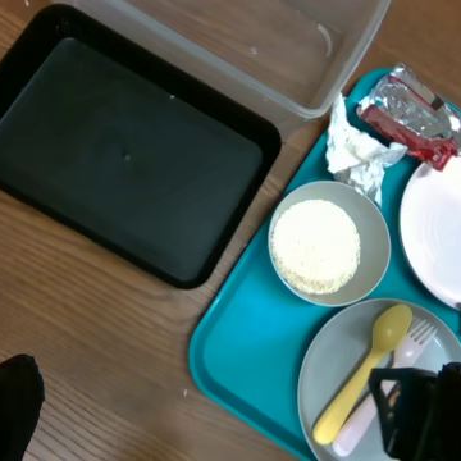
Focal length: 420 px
To reach the pale grey plate at pixel (342,341), the hand has to go right.
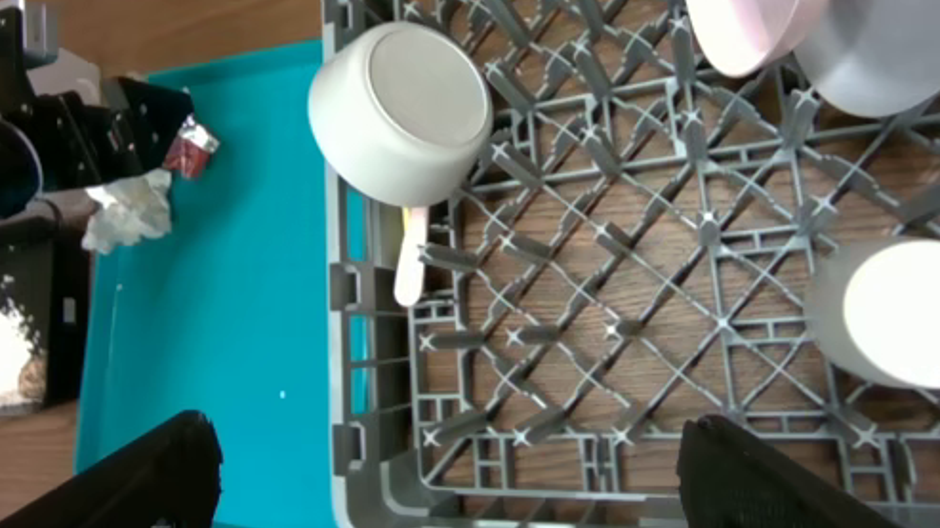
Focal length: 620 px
To reach the large grey plastic dishwasher rack at pixel (668,183), the hand has to go right.
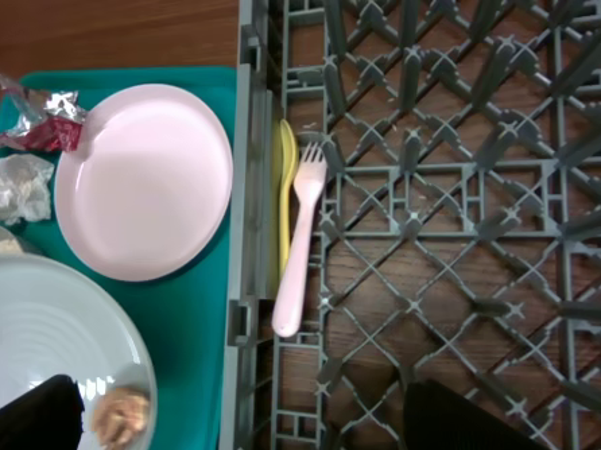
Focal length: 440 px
To reach the white fork at pixel (309,181), the hand has to go right.
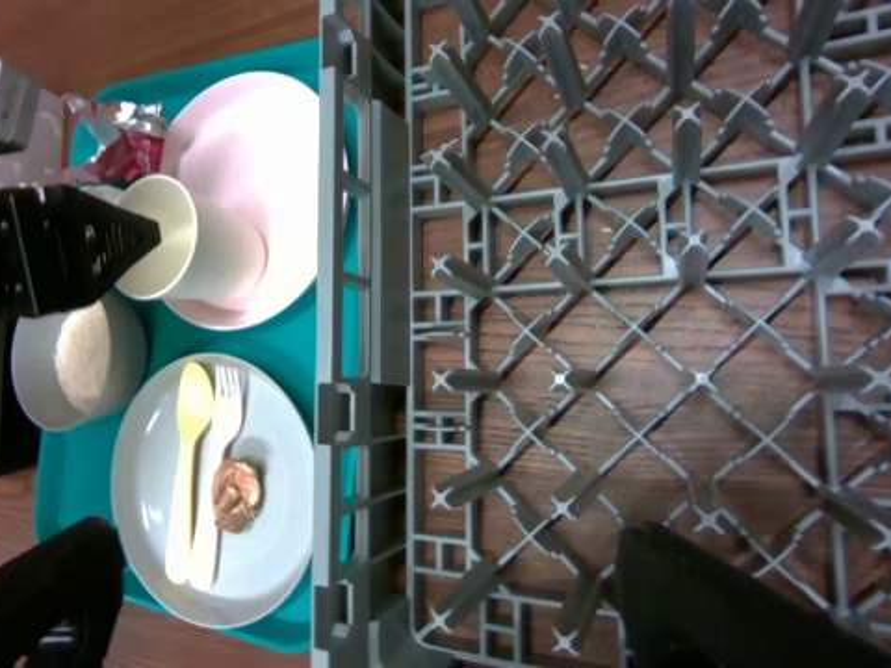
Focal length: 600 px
To reach the white fork at pixel (231,405), the hand has to go left.
